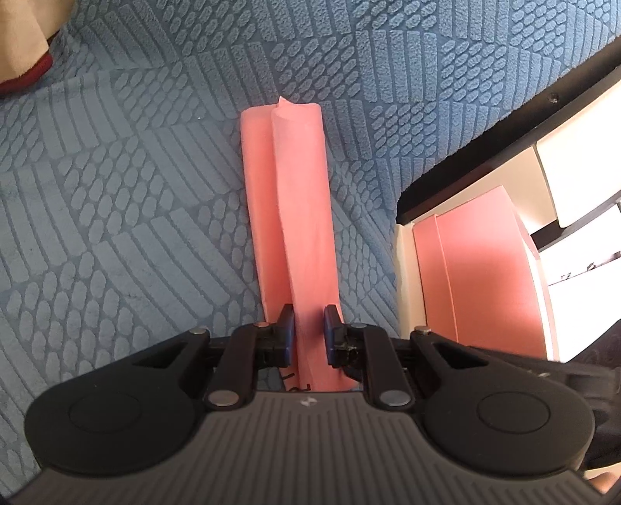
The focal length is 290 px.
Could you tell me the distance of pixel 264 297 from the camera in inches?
5.49

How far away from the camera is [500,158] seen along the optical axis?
249mm

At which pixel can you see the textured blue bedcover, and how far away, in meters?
(116, 194), 0.107 meters

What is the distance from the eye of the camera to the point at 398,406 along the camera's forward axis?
56mm

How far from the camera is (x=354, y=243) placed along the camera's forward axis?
0.655 feet

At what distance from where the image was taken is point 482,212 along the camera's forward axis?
24.6 cm

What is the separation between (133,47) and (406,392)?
0.222m

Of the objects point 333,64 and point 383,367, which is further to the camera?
point 333,64

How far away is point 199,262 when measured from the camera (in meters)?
0.126

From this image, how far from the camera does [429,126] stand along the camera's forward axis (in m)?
0.230

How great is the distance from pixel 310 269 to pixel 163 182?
0.086 metres

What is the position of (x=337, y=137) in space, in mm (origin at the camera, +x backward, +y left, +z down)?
(-227, -21, -90)

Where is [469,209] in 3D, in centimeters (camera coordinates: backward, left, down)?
(-25.8, -15.9, -3.8)

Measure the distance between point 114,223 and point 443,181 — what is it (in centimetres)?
29.4

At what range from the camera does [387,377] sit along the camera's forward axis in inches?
2.67

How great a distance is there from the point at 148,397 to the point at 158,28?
20.9cm

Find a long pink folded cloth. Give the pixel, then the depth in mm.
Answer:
(289, 217), 145 mm

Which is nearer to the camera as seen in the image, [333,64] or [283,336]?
[283,336]

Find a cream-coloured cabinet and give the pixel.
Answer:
(407, 279)

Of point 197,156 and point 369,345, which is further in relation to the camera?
point 197,156
